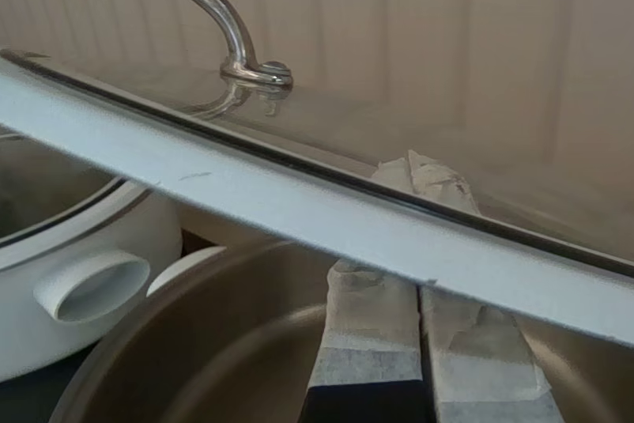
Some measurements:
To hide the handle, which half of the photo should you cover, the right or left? left
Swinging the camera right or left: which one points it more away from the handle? right
